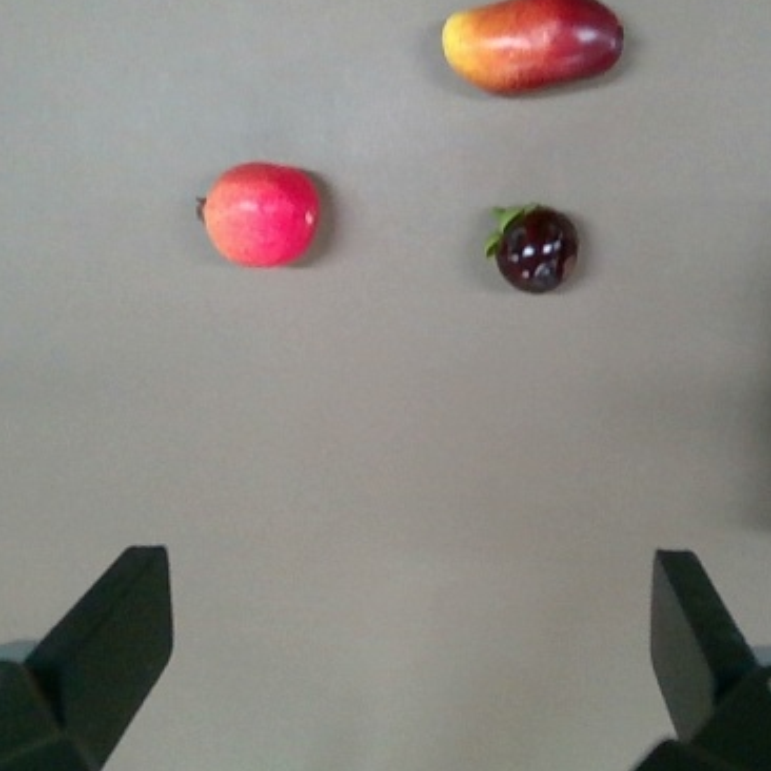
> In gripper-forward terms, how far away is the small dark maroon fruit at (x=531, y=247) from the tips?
0.400 meters
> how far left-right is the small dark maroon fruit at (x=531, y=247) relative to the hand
right 0.057 meters
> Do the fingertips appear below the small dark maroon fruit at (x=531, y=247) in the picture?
yes
